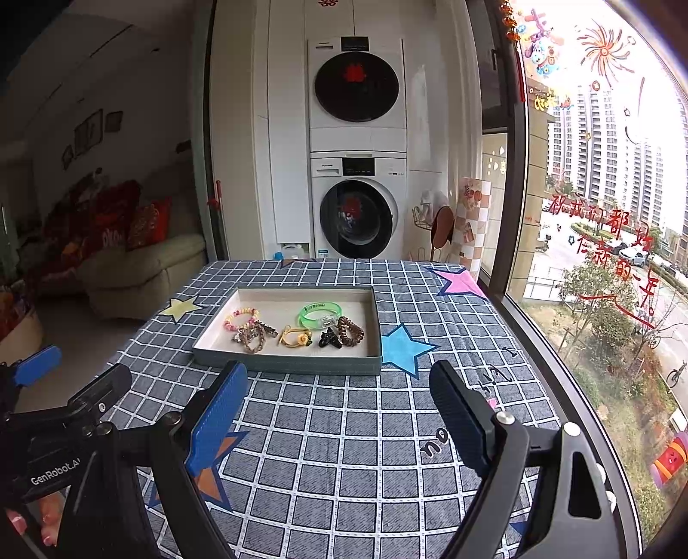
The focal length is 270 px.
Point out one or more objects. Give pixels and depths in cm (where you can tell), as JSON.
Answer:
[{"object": "black clip", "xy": [329, 339], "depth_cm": 41.6}, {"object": "pastel bead bracelet", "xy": [239, 319]}, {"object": "braided chain", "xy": [251, 338]}, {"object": "green bangle", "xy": [320, 313]}, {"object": "brown coil tie", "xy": [350, 330]}, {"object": "shallow grey-green tray", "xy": [284, 363], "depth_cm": 35.8}]

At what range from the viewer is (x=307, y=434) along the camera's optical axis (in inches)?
10.96

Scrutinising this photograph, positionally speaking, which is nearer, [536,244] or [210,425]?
[210,425]

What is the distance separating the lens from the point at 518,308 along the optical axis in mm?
1155

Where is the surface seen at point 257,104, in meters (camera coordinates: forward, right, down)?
(1.174, -0.448, -1.073)

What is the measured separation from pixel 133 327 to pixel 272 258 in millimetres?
1061

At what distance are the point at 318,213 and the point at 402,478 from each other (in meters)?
1.59

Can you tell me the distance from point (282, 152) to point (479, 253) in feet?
4.25

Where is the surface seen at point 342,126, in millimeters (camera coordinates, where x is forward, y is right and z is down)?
(1358, 37, -1002)

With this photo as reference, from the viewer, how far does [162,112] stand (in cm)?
165.0

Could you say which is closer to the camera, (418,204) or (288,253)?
(418,204)

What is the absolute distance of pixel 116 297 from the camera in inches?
46.98

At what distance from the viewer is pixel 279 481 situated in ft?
0.73

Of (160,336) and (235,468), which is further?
(160,336)

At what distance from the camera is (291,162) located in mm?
1503

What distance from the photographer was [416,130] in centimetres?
135.3

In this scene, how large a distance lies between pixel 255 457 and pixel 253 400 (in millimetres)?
87

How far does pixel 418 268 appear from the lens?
0.69m
